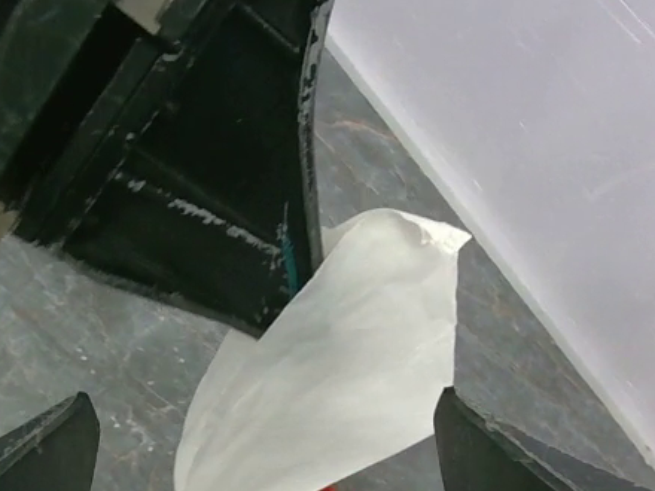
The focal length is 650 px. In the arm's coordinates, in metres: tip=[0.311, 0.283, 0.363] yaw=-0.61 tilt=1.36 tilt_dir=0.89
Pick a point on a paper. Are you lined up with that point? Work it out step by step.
Paper: pixel (316, 396)
Going straight down, the gripper lands at: (219, 464)
Gap right in the picture ≈ 0.025 m
Gap up in the picture ≈ 0.017 m
Picture right, in the arm's axes = (cos(yaw), sin(yaw)) = (cos(-0.61), sin(-0.61)) = (0.820, -0.573)
Picture up, in the arm's axes = (-sin(yaw), cos(yaw)) = (0.573, 0.820)
Move = gap right × picture right + gap up × picture up = 0.025 × (0.820, -0.573) + 0.017 × (0.573, 0.820) = (0.030, 0.000) m
New position = tip + move = (0.311, 0.283) + (0.030, 0.000) = (0.341, 0.283) m
Distance to move = √(0.030² + 0.000²) = 0.030 m
Lined up (within 0.02 m)? 0.030 ≥ 0.02, so no
